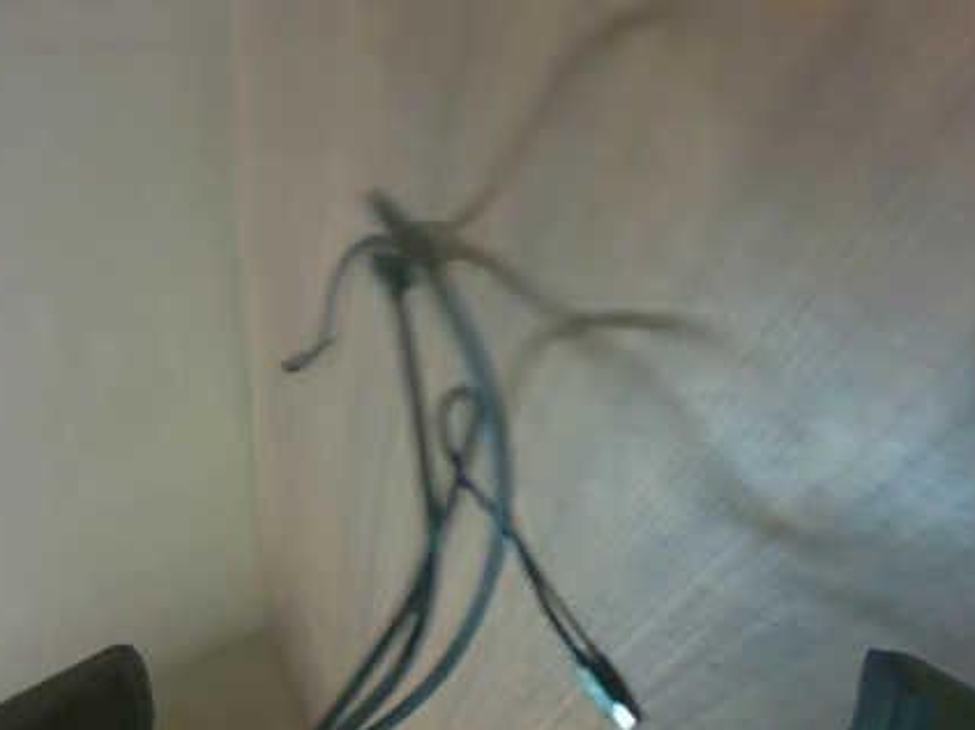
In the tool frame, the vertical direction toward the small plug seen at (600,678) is down.
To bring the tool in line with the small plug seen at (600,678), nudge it right.
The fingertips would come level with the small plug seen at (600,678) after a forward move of 115 millimetres.
